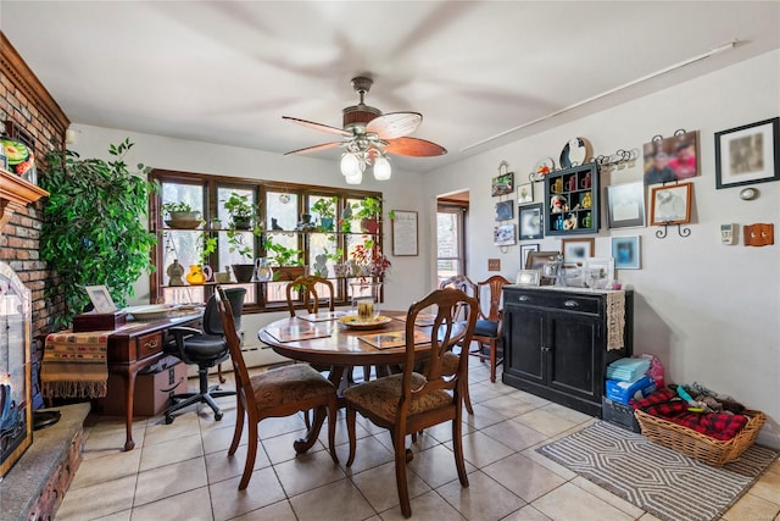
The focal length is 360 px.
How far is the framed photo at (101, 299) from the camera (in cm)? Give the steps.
Endpoints: (96, 285), (106, 313)
Actual span ≈ 21.5 cm
Span in the image = √((106 − 96)² + (313 − 285)²) = 30 px
Depth = focal length × actual span ÷ span in the image = 360 × 21.5 ÷ 30 = 258.0 cm
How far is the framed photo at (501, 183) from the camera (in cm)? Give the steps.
Endpoints: (503, 174), (502, 195)
Actual span ≈ 23.5 cm
Span in the image = √((503 − 502)² + (195 − 174)²) = 21 px
Depth = focal length × actual span ÷ span in the image = 360 × 23.5 ÷ 21 = 402.9 cm
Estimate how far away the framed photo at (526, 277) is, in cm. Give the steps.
Endpoints: (516, 276), (540, 277)
Actual span ≈ 22.9 cm
Span in the image = √((540 − 516)² + (277 − 276)²) = 24 px
Depth = focal length × actual span ÷ span in the image = 360 × 22.9 ÷ 24 = 343.5 cm
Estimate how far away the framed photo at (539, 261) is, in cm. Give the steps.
Endpoints: (525, 260), (557, 260)
Actual span ≈ 31.2 cm
Span in the image = 557 − 525 = 32 px
Depth = focal length × actual span ÷ span in the image = 360 × 31.2 ÷ 32 = 351.0 cm
